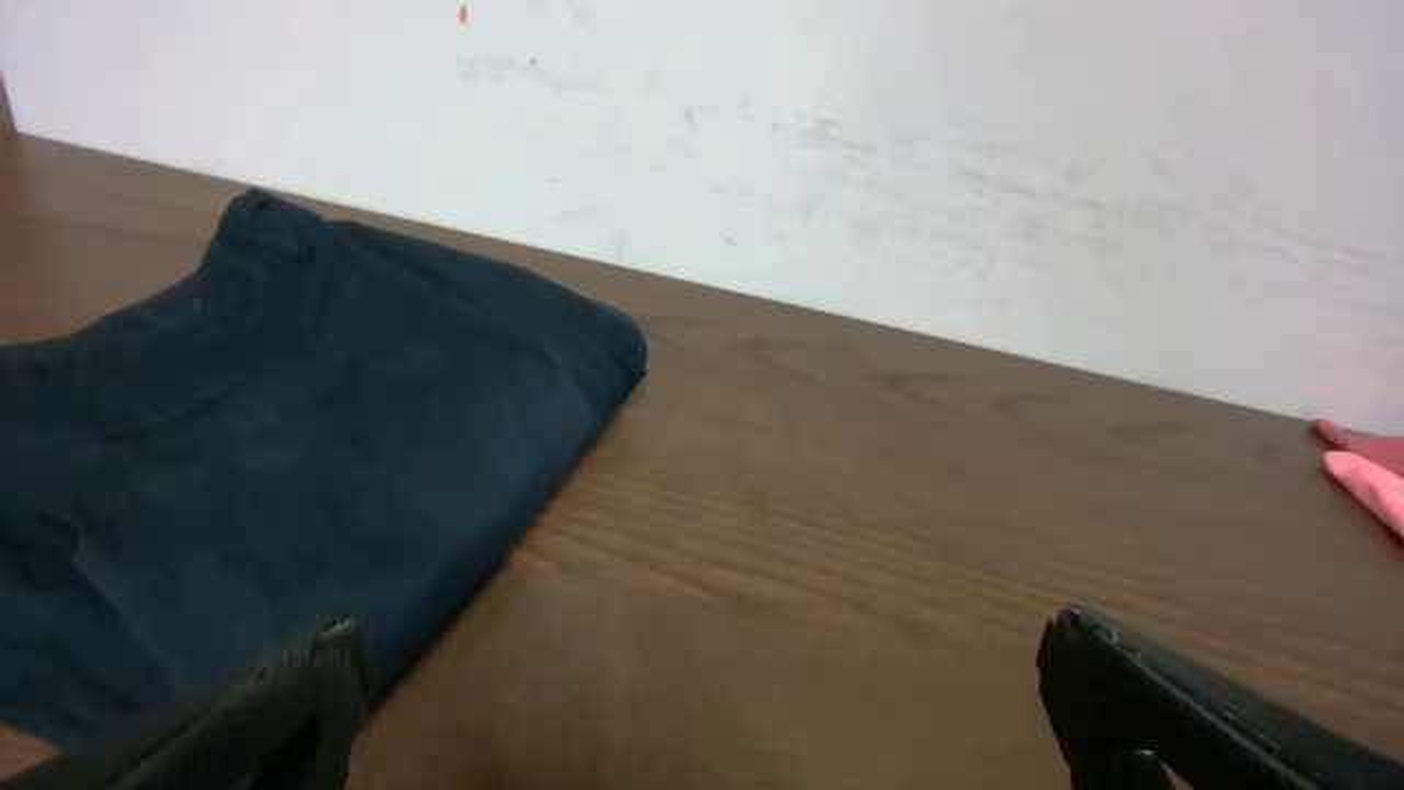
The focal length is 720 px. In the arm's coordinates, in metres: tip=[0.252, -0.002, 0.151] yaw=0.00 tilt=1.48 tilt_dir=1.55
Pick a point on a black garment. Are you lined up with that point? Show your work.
Black garment: pixel (295, 442)
Where the gripper would land if lowered straight down: below the picture
Gap right in the picture ~ -0.140 m
Gap up in the picture ~ 0.169 m
Picture right, in the arm's axes = (cos(yaw), sin(yaw)) = (cos(0.00), sin(0.00)) = (1.000, 0.000)
Picture up, in the arm's axes = (-sin(yaw), cos(yaw)) = (0.000, 1.000)
Move = gap right * picture right + gap up * picture up = -0.140 * (1.000, 0.000) + 0.169 * (0.000, 1.000) = (-0.140, 0.169) m
Goal = tip + move = (0.252, -0.002) + (-0.140, 0.169) = (0.112, 0.167) m
Length of the move = sqrt((-0.140)**2 + 0.169**2) = 0.219 m
Lined up (within 0.02 m)? 0.219 >= 0.02, so no
